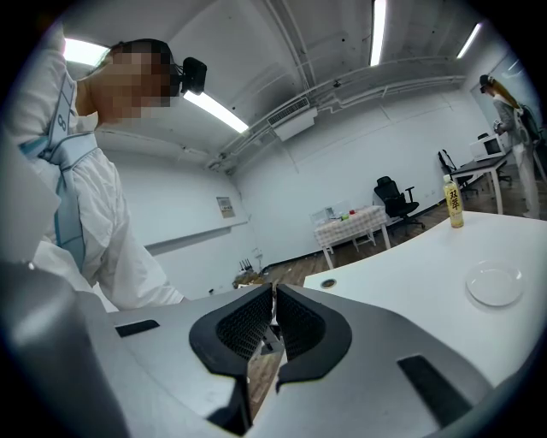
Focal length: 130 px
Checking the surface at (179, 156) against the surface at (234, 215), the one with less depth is the surface at (179, 156).
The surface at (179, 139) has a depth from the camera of 5.9 ft.
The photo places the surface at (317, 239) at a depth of 6.0 ft.
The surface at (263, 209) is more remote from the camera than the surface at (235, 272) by 2.5 ft.
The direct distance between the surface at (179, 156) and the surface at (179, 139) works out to 1.0 ft.
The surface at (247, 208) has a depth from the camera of 11.6 ft.
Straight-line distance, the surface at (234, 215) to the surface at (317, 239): 7.0 ft.
